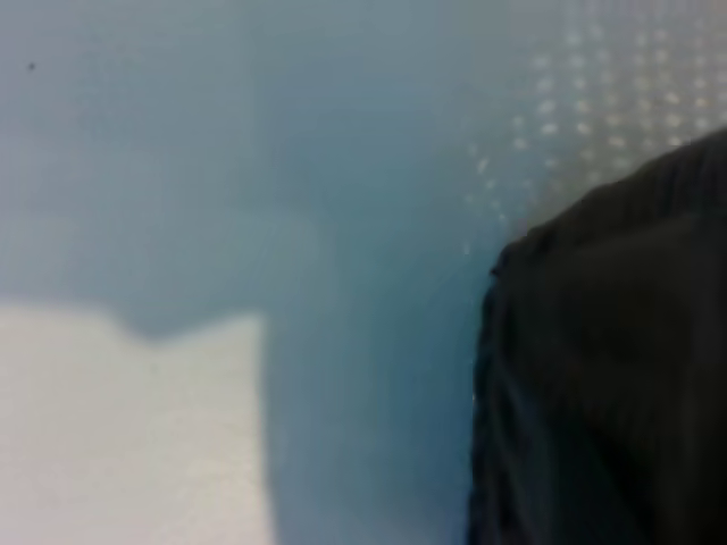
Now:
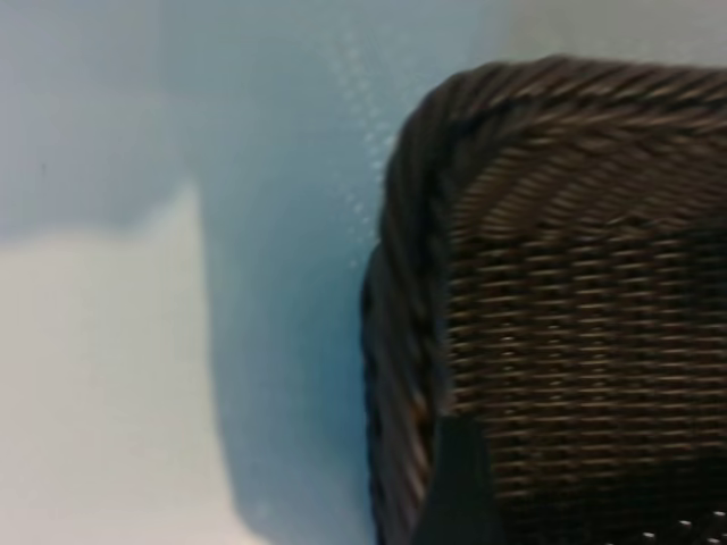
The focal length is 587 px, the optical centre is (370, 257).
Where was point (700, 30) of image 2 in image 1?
out of view
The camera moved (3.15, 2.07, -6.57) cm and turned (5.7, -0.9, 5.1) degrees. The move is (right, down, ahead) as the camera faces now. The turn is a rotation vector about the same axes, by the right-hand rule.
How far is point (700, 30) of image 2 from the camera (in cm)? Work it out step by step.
Same point in image 1: out of view, so can't triangulate
Estimated depth ≈ 23.0 cm
